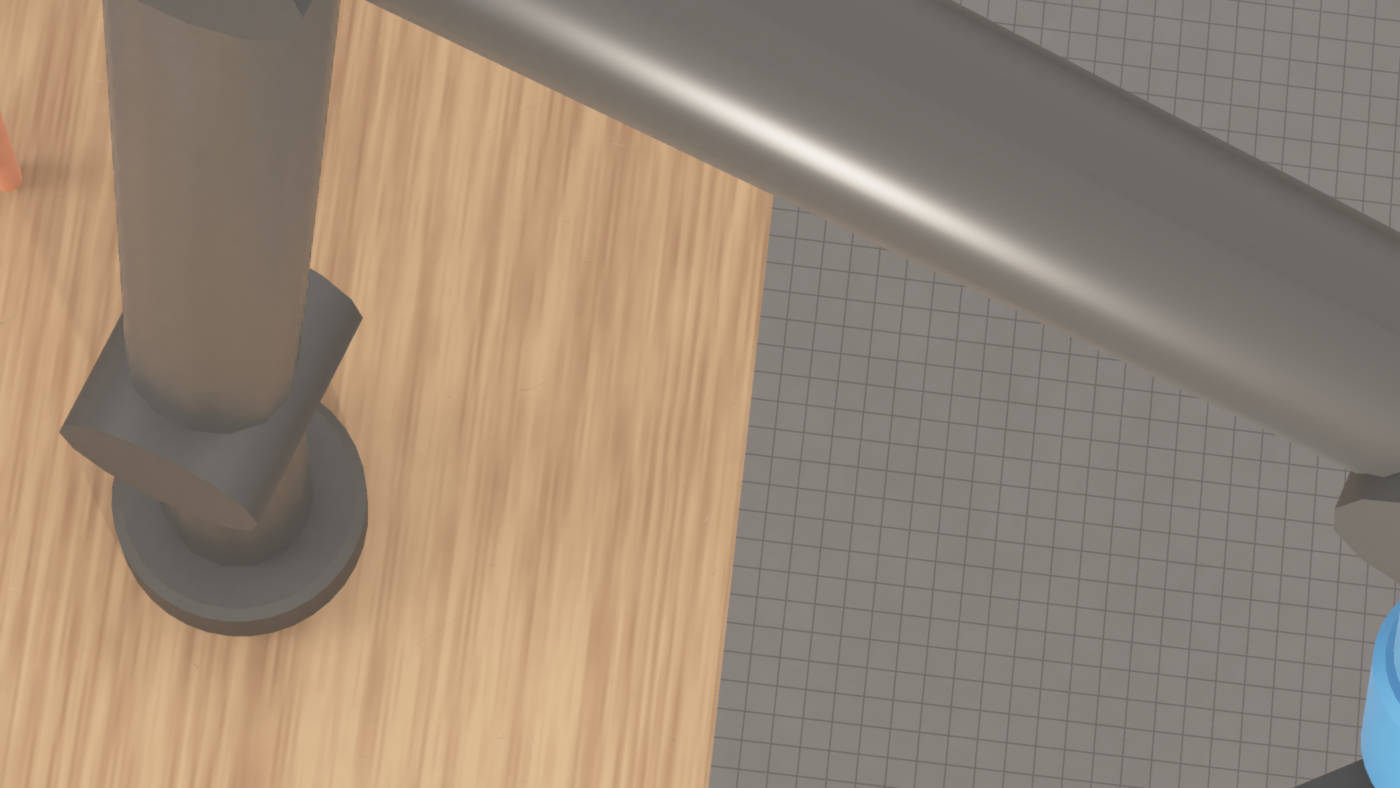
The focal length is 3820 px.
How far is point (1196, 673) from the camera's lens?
218.0 cm

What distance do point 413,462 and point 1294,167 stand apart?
3.129ft

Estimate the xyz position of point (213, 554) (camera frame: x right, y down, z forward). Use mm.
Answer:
(-176, 58, 1380)

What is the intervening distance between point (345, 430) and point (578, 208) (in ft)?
0.442

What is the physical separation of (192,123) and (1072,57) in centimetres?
143.1

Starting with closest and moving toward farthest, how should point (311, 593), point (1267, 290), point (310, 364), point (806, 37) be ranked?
1. point (806, 37)
2. point (1267, 290)
3. point (310, 364)
4. point (311, 593)

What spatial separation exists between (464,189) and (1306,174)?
910 millimetres

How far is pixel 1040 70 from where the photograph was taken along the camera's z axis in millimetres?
827

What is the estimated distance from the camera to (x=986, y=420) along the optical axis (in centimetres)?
221.1

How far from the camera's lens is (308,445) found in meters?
1.408

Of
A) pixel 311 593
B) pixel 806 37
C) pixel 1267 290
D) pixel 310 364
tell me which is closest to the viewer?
pixel 806 37

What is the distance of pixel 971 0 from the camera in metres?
2.279

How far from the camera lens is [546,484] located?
1.446m

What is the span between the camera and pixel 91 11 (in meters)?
1.484

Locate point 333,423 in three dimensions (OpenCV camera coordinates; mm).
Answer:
(-136, 11, 1412)

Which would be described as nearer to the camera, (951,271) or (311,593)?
(951,271)

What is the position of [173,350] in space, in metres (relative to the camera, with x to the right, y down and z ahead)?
(-0.153, -0.013, 1.112)

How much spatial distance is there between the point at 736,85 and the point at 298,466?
55.5cm

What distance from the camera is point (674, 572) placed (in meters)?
1.440

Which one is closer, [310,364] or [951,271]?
[951,271]

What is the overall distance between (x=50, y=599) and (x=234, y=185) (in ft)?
1.690

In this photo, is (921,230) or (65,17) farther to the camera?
(65,17)

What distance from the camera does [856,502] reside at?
86.36 inches
